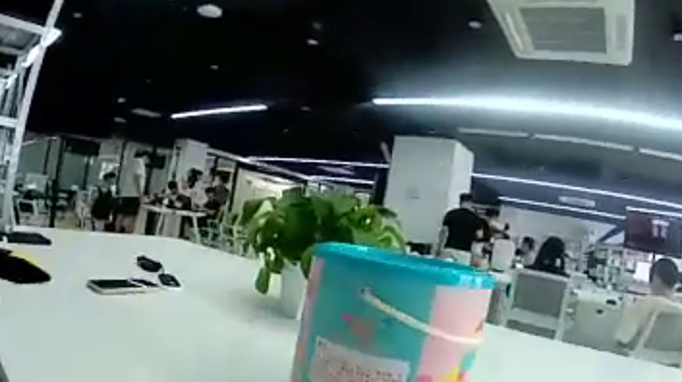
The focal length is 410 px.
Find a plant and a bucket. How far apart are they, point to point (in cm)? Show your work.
Plant: pixel (284, 226), depth: about 82.2 cm
Bucket: pixel (393, 323), depth: about 33.7 cm
Gap across the image: about 13.4 cm
Depth gap = 82.2 - 33.7 = 48.5 cm
Straight-line distance = sqrt(gap across the image^2 + depth gap^2) = sqrt(13.4^2 + 48.5^2) = 50.3 cm
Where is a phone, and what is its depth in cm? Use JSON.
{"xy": [109, 286], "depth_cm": 81.7}
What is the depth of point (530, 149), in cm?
509.3
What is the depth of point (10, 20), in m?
1.634
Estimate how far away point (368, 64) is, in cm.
383.2
